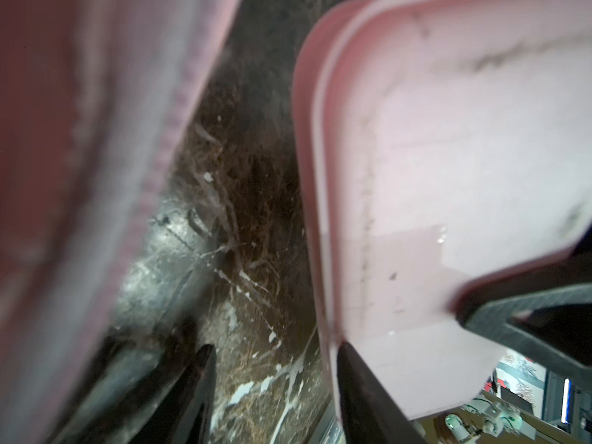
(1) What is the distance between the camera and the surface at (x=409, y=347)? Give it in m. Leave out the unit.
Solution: 0.11
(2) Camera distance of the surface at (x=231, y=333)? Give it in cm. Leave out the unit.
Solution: 11
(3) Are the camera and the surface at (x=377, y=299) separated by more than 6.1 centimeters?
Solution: Yes
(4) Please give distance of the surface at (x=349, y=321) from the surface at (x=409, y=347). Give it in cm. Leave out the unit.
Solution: 4
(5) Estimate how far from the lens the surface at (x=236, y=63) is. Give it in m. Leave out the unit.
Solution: 0.08
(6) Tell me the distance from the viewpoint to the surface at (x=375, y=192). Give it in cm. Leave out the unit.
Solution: 6
